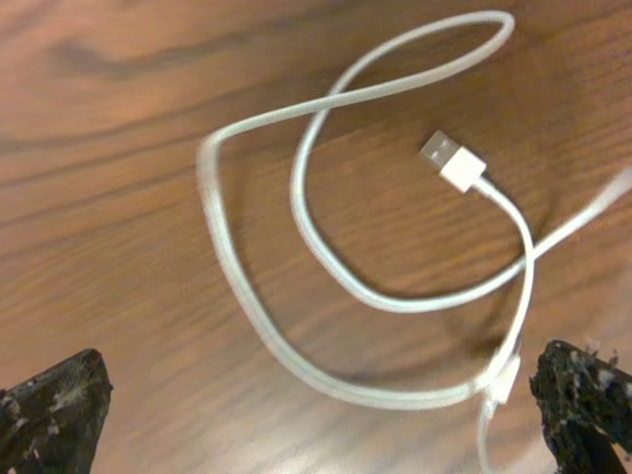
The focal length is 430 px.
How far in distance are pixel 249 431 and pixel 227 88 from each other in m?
0.161

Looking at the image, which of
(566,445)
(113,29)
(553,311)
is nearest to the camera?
(566,445)

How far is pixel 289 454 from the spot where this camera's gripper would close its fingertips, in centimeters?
12.3

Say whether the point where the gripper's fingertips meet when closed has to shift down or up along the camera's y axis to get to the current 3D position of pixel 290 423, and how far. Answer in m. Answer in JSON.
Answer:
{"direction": "down", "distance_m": 0.052}

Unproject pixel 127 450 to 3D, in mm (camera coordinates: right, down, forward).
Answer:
(-93, 105, 208)

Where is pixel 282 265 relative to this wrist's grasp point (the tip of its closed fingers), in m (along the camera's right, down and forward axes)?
(-0.014, -0.021, 0.102)

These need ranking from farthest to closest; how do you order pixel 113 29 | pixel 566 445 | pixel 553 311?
pixel 113 29
pixel 553 311
pixel 566 445

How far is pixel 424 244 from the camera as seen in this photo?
18.9 cm

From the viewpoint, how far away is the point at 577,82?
0.179m

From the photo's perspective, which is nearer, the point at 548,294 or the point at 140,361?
the point at 548,294

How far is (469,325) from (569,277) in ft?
0.152

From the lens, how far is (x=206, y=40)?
0.653 feet

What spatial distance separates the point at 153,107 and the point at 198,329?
108 millimetres

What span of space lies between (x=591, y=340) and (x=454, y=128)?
0.107 metres

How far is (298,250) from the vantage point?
19.6 cm

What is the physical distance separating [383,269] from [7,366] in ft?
0.647

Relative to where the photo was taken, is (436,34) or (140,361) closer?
(436,34)

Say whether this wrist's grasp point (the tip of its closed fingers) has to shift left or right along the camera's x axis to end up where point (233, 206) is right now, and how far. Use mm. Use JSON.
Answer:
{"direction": "left", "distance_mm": 37}

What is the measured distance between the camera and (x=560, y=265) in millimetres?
182

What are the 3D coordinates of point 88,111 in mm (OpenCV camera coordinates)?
(-112, -62, 207)

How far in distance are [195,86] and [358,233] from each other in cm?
10.3

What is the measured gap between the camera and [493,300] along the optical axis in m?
0.186

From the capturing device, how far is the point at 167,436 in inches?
8.09

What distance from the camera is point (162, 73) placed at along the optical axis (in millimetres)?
202

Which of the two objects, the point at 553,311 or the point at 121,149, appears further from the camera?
the point at 121,149

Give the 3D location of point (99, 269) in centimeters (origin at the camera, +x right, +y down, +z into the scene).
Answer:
(-10.6, 1.6, 20.8)

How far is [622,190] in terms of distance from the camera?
0.178 metres
